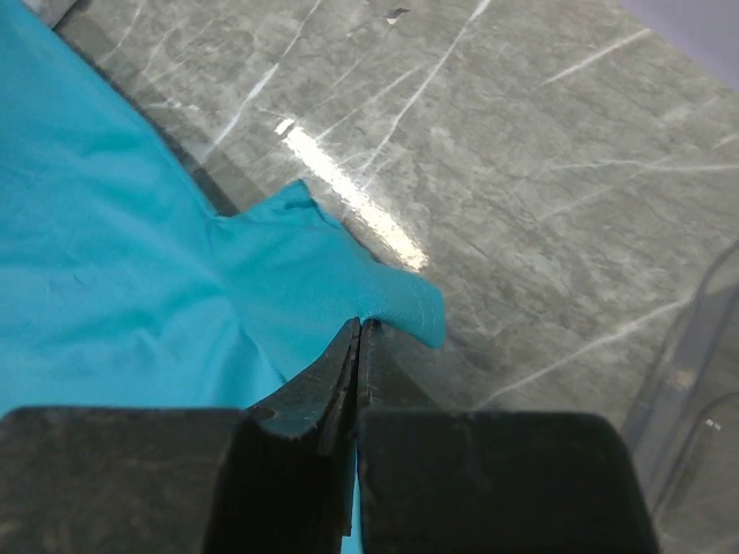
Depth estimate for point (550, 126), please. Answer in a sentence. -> Measured from the camera, point (550, 126) is 0.269m away.
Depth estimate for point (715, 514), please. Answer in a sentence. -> Measured from the camera, point (715, 514) is 0.233m away.
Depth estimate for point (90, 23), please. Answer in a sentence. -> Measured from the camera, point (90, 23) is 0.351m away.
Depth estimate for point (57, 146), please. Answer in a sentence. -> Measured from the camera, point (57, 146) is 0.330m away.
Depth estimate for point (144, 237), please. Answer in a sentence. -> Measured from the camera, point (144, 237) is 0.303m away.
